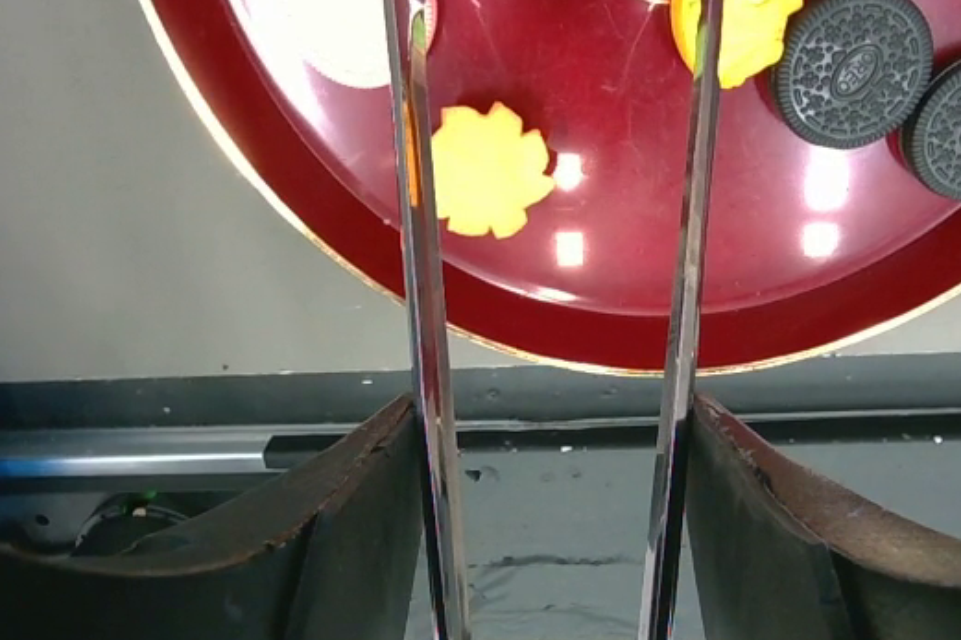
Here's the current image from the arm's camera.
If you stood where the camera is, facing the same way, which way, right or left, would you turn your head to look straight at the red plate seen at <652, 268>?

Right.

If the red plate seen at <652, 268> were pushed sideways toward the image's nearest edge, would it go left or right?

Right.

